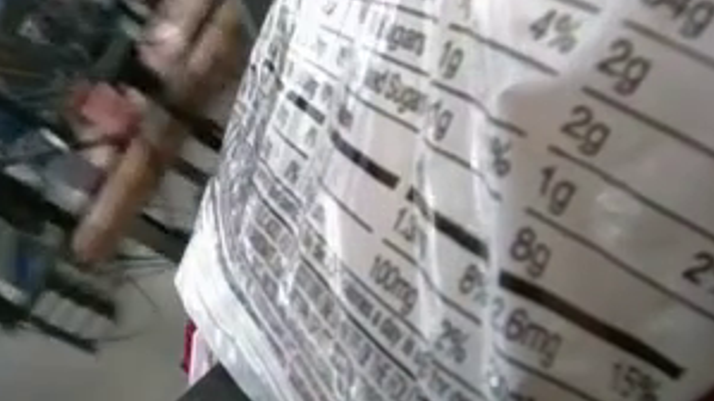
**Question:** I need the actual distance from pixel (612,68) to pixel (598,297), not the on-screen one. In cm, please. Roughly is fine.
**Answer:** 2 cm

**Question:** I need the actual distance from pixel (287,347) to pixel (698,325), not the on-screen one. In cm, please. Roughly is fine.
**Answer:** 4 cm

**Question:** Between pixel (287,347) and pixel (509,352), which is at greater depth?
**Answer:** pixel (287,347)

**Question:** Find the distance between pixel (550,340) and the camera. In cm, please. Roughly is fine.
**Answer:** 6 cm

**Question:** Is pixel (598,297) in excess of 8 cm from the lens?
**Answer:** no

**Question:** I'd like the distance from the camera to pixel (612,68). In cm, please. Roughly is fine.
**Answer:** 7 cm

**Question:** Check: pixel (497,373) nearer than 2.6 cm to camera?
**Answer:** no

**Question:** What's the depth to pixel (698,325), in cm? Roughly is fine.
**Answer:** 6 cm

